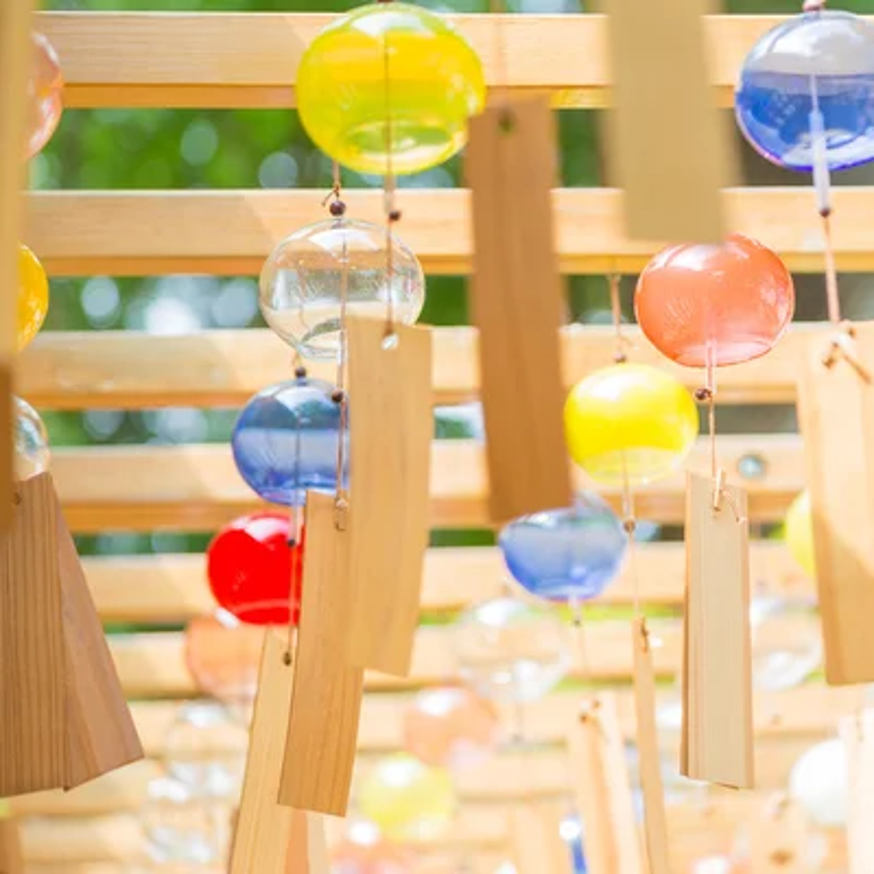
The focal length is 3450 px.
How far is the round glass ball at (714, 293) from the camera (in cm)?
157.7
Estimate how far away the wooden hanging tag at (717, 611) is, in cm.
144.3
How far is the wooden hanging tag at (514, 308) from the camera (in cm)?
127.5
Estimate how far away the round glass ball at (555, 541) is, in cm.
189.3
